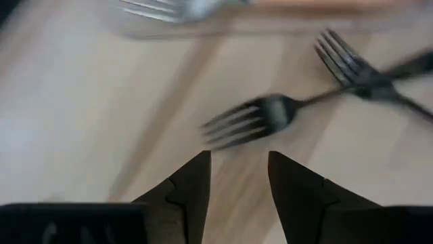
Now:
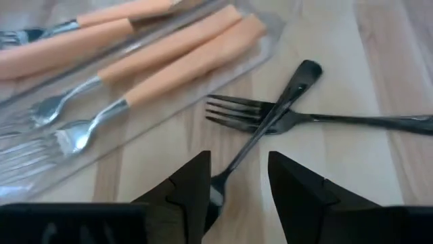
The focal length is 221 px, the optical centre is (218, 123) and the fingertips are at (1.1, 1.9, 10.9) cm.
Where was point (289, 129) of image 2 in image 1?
[379, 99]
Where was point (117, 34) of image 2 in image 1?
out of view
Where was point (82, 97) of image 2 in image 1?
out of view
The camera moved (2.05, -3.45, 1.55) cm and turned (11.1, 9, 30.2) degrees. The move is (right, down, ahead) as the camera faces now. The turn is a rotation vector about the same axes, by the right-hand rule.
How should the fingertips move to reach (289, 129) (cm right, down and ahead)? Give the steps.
Match in image 1: (379, 99)
Lens distortion: small
Corrected for the turn = (379, 99) rotated by (-11.1, -9, -30.2) degrees = (309, 80)
Parallax in y = 80 - 129 = -49 px
Pixels from centre = 80 - 123 = -43 px
Depth = (focal length × move down - pixels from centre × move ahead) / parallax = (221 × (-3.45) - (-43) × 1.55) / (-49) = (-762.45 - (-66.65)) / (-49) = -695.8 / (-49) = 14.2 cm
Right of the camera = (x - centre x) × depth / focal length = (289 - 218) × 14.2 / 221 = 4.6 cm
Down from the camera = (y - centre y) × depth / focal length = (129 - 123) × 14.2 / 221 = 0.4 cm
From the fingertips = (right, down, depth) - fingertips = (4.6, 0.4, 14.2) - (1.1, 1.9, 10.9) = (3.5, -1.5, 3.3) cm
If I closed now, would that point be between the fingertips? no
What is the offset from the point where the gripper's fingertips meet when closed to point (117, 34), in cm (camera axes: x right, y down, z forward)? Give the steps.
Match in image 1: out of view, so can't triangulate
Depth ≈ 15.9 cm
Right of the camera = (x - centre x) × depth / focal length = (117 - 218) × 15.9 / 221 = -7.3 cm
Down from the camera = (y - centre y) × depth / focal length = (34 - 123) × 15.9 / 221 = -6.4 cm
From the fingertips = (right, down, depth) - fingertips = (-7.3, -6.4, 15.9) - (1.1, 1.9, 10.9) = (-8.4, -8.3, 5.0) cm
If I closed now, would that point be between the fingertips? no
